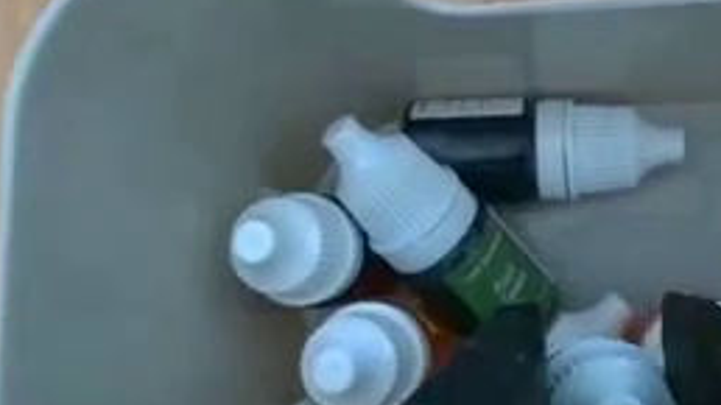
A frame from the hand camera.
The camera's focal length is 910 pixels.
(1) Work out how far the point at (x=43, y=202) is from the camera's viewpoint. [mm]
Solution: 113
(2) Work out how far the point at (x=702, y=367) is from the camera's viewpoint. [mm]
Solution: 84
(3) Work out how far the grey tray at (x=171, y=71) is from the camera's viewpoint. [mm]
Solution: 127
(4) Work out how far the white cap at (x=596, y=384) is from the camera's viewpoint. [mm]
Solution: 93
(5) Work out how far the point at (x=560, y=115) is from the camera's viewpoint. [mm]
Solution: 159
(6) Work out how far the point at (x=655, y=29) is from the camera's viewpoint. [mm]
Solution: 133
